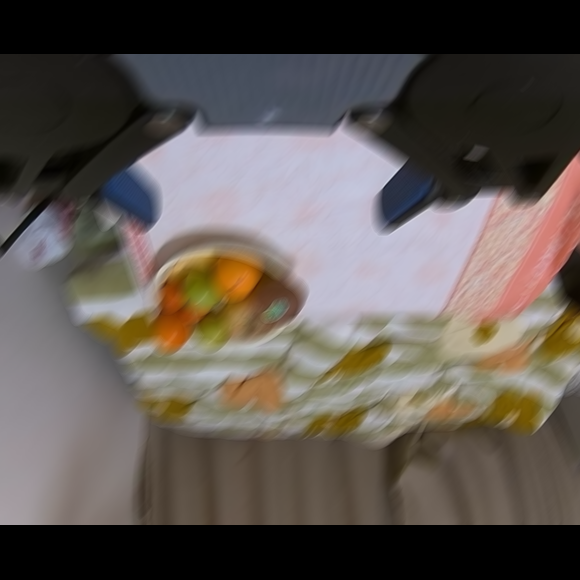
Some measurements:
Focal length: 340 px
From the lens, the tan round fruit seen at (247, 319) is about 45.6 cm away.
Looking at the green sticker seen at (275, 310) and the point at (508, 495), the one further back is the point at (508, 495).
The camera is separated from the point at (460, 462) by 130.4 cm.
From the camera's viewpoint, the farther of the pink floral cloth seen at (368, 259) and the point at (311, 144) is the pink floral cloth seen at (368, 259).
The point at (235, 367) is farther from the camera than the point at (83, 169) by 95.1 cm.
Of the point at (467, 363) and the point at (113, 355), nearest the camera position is the point at (467, 363).
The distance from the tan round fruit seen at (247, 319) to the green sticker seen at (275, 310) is 5.7 cm.
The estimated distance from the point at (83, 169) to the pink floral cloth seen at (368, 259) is 43.0 cm.
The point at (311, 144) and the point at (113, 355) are 116.0 cm apart.
